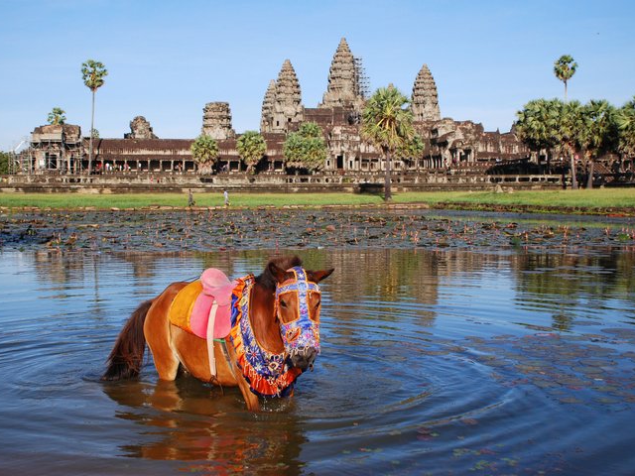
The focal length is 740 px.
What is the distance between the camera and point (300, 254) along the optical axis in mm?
19840

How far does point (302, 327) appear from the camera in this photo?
5.06 meters

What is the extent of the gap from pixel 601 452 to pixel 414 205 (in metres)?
44.8

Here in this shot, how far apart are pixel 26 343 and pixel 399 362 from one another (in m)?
4.41

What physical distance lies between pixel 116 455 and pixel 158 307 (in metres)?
1.65

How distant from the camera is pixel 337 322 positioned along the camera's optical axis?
1010cm

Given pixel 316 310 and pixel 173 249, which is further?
pixel 173 249

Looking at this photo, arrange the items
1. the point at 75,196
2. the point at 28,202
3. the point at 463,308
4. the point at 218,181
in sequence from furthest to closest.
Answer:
the point at 218,181
the point at 75,196
the point at 28,202
the point at 463,308

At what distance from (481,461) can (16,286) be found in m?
10.7

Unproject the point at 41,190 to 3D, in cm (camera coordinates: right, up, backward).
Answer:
(-2280, 389, -6080)

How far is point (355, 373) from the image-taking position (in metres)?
7.57

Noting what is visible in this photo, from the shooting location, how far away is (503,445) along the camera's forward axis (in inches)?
216

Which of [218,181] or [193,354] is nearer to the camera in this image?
[193,354]

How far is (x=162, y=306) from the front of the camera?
21.8 feet

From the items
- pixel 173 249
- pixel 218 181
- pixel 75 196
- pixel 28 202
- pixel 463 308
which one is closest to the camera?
pixel 463 308

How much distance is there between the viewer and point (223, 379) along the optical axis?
6189 mm

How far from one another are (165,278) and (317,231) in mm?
13652

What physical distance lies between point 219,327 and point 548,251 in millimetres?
16258

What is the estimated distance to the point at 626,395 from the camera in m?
6.65

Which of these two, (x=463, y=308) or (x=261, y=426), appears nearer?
(x=261, y=426)

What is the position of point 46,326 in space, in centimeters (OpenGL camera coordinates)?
(-357, -117, -969)

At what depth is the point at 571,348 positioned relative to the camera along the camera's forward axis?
333 inches

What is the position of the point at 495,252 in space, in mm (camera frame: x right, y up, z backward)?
(4917, -397, -20466)
